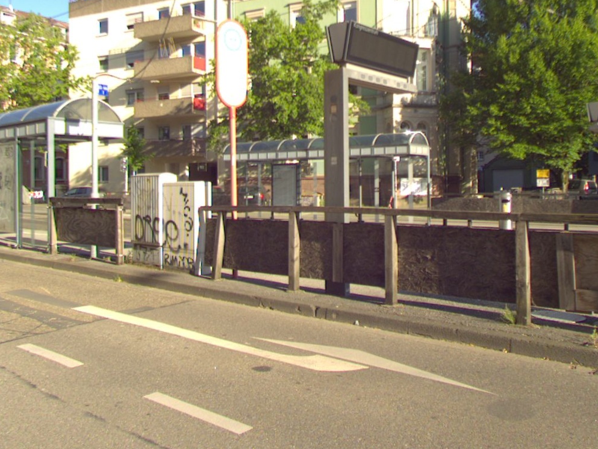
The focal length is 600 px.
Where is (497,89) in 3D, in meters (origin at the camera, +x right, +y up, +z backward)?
(11.36, 7.53, -34.04)

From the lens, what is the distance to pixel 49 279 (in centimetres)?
943

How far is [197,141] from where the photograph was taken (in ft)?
133

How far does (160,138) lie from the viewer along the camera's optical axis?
142 ft

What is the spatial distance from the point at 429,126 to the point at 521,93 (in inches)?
208

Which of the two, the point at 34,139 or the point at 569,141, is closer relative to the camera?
the point at 34,139

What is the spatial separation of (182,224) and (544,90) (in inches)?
947

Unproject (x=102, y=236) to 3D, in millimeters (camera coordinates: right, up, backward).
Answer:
(-3316, -193, -10157)

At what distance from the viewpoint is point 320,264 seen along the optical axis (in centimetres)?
722

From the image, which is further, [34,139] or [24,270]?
[34,139]

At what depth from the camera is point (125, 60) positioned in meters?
44.2

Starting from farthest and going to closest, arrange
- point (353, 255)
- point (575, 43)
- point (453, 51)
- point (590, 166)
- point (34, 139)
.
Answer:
point (590, 166)
point (453, 51)
point (575, 43)
point (34, 139)
point (353, 255)

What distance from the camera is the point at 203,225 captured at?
348 inches

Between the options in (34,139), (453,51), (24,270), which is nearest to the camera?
(24,270)

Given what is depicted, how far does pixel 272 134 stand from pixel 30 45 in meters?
23.8

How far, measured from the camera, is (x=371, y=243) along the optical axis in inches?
265

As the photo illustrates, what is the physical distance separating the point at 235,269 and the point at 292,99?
22986 millimetres

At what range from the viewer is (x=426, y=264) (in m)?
6.28

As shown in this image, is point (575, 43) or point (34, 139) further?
point (575, 43)

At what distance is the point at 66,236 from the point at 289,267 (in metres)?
5.58

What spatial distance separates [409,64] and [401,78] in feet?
0.66

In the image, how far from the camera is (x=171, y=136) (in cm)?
4239

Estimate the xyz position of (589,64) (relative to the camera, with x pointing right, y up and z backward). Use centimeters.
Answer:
(1340, 719, -2735)
